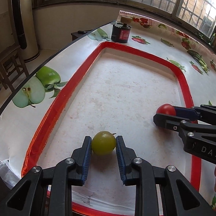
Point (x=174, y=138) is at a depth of 15 cm.
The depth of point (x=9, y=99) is 13 cm.
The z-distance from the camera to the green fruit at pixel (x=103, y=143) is 11 cm.
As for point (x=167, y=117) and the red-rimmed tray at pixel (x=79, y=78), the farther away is the red-rimmed tray at pixel (x=79, y=78).
